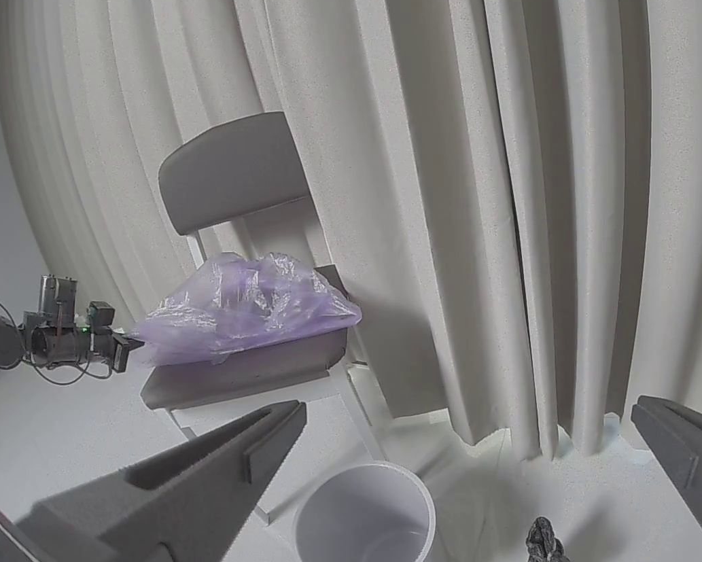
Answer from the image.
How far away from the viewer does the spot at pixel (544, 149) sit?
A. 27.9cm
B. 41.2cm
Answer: B.
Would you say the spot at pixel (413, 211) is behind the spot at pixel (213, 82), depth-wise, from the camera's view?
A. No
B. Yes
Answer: A.
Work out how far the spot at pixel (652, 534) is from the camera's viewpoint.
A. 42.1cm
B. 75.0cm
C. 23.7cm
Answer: A.
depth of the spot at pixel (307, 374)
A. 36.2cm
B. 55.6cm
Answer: B.
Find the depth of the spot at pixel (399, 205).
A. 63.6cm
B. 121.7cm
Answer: A.
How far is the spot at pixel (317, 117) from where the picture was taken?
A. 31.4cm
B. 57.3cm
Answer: B.
